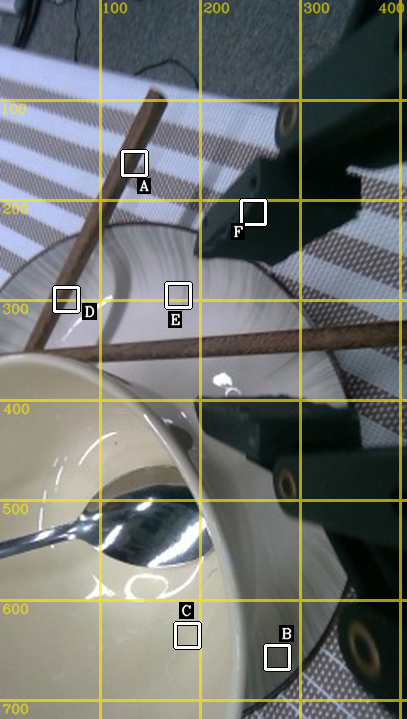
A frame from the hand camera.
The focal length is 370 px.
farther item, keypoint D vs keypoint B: Keypoint D.
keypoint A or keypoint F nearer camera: Keypoint F.
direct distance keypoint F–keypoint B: 12.7 cm.
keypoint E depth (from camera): 15.2 cm.
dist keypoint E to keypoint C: 12.4 cm.
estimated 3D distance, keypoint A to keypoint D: 5.7 cm.
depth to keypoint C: 12.6 cm.
